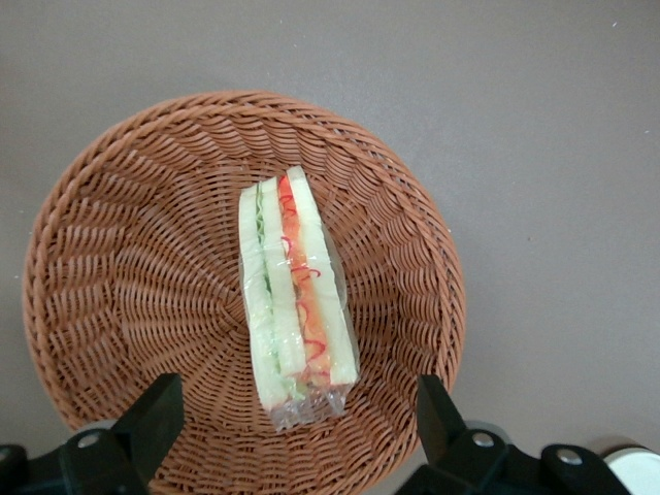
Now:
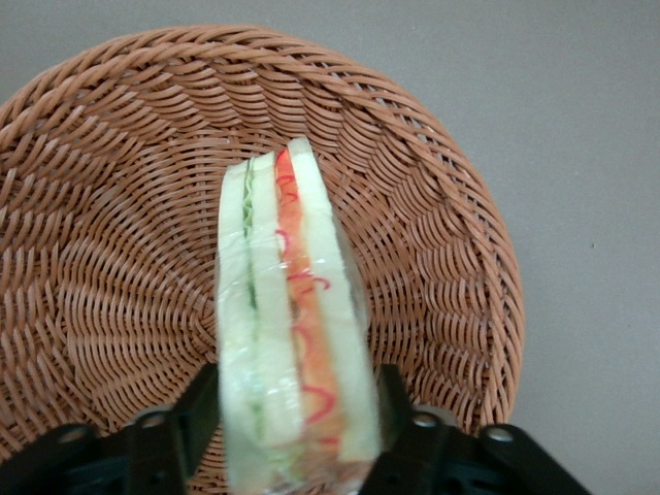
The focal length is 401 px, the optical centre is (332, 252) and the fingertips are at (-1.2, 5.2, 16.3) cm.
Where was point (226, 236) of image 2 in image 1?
[246, 242]
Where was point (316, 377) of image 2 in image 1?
[313, 333]
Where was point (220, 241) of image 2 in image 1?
[241, 246]
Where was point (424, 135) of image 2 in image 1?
[386, 164]
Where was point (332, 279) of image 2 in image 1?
[322, 270]
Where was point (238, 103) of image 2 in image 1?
[249, 142]
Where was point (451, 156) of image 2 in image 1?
[406, 179]
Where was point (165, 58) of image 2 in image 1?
[196, 116]
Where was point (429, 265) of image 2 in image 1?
[398, 258]
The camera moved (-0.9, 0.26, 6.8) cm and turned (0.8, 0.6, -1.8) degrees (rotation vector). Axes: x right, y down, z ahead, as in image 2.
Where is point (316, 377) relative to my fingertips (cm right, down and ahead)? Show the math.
Match in image 1: (313, 333)
Lens distortion: small
Without the rotation = (313, 333) rotated by (-0.8, -0.6, 1.8) degrees = (306, 338)
Shift in y = 338 - 377 = -39 px
Pixels from centre = 338 - 252 = 86 px
Depth = (focal length * move down - pixels from centre * move ahead) / shift = (401 * 0.26 - 86 * 6.8) / (-39) = (104.26 - 584.8) / (-39) = -480.54 / (-39) = 12.3 cm
Right of the camera = (x - centre x) * depth / focal length = (316 - 332) * 12.3 / 401 = -0.5 cm
Down from the camera = (y - centre y) * depth / focal length = (377 - 252) * 12.3 / 401 = 3.8 cm
Offset = (right, down, depth) - fingertips = (-0.5, 3.8, 12.3) - (-1.2, 5.2, 16.3) = (0.7, -1.4, -4.0) cm
Would the fingertips close on that exact spot? no
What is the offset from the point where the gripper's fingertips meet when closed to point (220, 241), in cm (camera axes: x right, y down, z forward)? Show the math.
Match in image 1: (241, 246)
Lens distortion: small
Without the rotation = (241, 246) rotated by (-0.8, -0.6, 1.8) degrees = (237, 249)
Shift in x = 237 - 220 = 17 px
Pixels from centre = 237 - 332 = -95 px
Depth = (focal length * move right - pixels from centre * move ahead) / shift = (401 * (-0.9) - (-95) * 6.8) / 17 = (-360.9 - (-646)) / 17 = 285.1 / 17 = 16.8 cm
Right of the camera = (x - centre x) * depth / focal length = (220 - 332) * 16.8 / 401 = -4.7 cm
Down from the camera = (y - centre y) * depth / focal length = (241 - 252) * 16.8 / 401 = -0.5 cm
Offset = (right, down, depth) - fingertips = (-4.7, -0.5, 16.8) - (-1.2, 5.2, 16.3) = (-3.5, -5.7, 0.5) cm
Would the fingertips close on that exact spot? no
